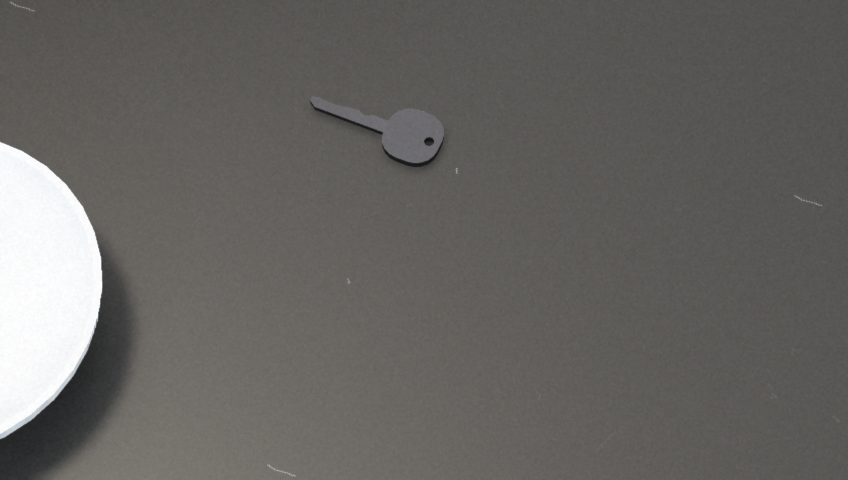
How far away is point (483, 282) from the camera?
0.974 metres

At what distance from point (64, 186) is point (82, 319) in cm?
5.2

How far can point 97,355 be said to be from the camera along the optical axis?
3.159ft

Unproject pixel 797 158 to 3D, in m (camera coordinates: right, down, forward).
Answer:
(0.149, -0.033, 0.996)

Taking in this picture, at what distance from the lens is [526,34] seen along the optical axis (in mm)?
1024

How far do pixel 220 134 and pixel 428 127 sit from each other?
84 mm

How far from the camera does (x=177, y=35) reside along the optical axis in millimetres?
1026

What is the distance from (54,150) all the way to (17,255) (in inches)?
2.03

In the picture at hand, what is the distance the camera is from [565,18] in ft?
3.369

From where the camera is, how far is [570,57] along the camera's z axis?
1019 mm

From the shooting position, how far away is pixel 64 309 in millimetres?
958

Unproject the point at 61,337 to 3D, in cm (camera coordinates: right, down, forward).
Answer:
(-13.9, 3.7, 95.3)

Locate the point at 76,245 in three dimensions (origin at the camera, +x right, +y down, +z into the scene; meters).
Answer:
(-0.134, 0.002, 0.958)

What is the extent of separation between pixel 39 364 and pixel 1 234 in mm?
59

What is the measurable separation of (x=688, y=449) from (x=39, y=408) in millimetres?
243

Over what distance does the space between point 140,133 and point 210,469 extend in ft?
0.489

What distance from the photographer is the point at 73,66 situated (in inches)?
40.18

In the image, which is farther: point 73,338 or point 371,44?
point 371,44

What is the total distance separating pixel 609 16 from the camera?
1027mm
